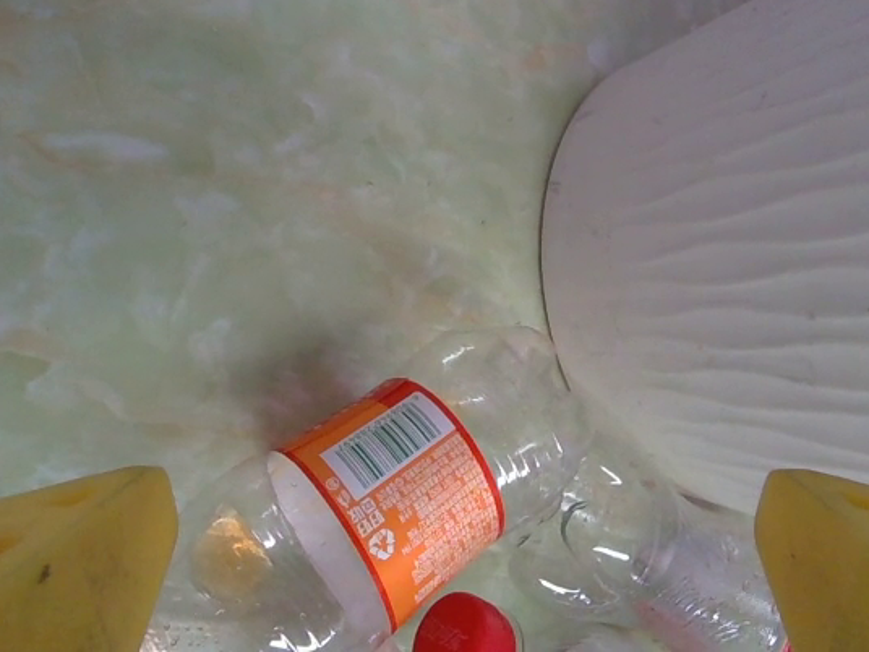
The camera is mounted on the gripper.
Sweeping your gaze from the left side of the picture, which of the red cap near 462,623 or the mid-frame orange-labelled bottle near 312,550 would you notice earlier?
the mid-frame orange-labelled bottle

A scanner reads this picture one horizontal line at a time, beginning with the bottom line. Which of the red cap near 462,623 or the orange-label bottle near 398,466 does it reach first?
the red cap

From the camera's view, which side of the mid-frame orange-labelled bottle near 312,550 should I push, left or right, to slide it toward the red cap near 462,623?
left

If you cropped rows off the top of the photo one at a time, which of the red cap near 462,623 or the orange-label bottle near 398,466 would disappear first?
the orange-label bottle

